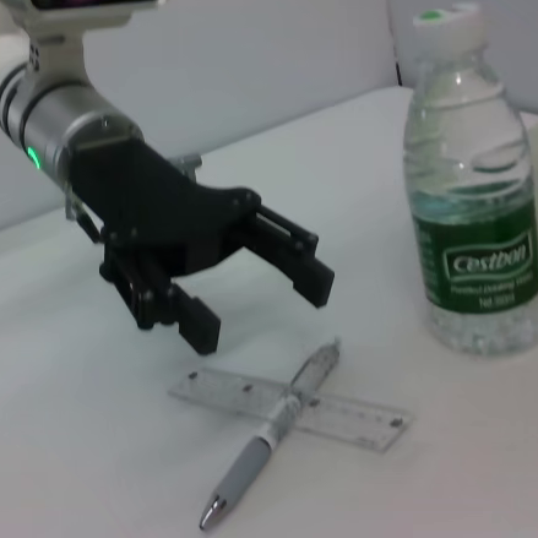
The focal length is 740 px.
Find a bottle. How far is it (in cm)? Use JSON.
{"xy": [467, 163], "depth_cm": 34.8}
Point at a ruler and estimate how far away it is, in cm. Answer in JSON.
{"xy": [369, 427], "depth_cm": 36.9}
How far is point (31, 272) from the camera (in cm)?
68.9
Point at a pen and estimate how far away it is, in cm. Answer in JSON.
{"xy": [320, 363], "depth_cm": 41.8}
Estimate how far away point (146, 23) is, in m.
0.799
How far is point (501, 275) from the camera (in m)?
0.364
